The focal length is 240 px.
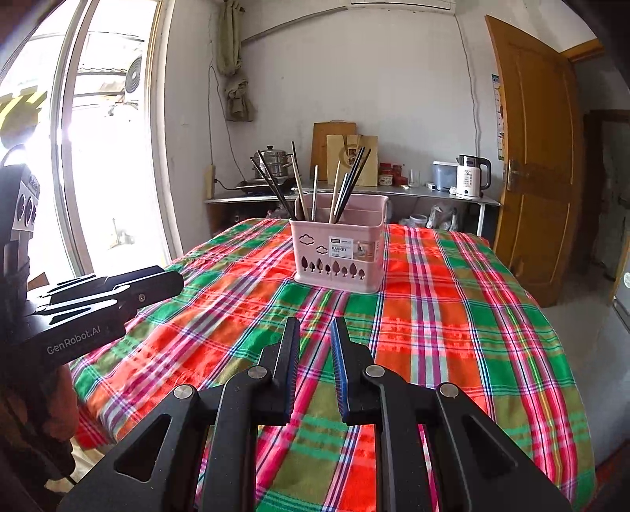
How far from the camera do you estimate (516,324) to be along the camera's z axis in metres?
0.250

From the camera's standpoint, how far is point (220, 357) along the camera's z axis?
0.260 m

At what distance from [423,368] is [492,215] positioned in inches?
51.82

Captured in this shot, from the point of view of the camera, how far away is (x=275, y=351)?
9.3 cm

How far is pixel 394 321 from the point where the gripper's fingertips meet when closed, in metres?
0.211

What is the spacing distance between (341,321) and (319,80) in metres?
1.884

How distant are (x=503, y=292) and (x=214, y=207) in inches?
67.38

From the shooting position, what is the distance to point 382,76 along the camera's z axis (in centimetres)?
127.2

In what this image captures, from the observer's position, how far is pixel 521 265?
3.701ft

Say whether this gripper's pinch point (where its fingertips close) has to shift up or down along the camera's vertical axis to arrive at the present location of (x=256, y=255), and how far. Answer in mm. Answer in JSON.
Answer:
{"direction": "up", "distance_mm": 57}

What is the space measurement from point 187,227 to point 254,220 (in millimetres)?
882

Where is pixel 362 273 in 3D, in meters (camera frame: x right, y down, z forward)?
(0.076, 0.014, 0.371)

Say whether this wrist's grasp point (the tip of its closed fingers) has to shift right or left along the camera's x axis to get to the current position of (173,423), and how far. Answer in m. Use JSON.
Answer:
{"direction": "left", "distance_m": 0.040}

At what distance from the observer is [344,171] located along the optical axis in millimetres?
1396

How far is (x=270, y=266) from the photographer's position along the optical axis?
0.475 m

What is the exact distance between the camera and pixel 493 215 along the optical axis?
1090 millimetres

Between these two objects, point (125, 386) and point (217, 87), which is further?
point (217, 87)

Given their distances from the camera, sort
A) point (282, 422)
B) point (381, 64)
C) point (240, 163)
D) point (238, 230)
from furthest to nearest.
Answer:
point (240, 163), point (381, 64), point (238, 230), point (282, 422)

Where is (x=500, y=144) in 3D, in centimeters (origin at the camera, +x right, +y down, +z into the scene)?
(135.1, -86.4, 119.4)

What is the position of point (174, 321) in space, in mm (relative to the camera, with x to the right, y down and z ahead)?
(-208, 85, 315)

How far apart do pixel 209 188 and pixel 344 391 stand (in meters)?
1.688

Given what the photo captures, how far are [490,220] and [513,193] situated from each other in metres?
0.225

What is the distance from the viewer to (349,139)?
51.07 inches

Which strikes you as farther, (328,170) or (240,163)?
(240,163)

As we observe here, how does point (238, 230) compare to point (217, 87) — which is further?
point (217, 87)

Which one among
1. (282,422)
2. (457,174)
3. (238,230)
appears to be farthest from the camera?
(457,174)

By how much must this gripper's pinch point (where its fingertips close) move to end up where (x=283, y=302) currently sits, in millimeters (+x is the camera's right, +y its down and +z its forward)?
(-45, 21, 230)
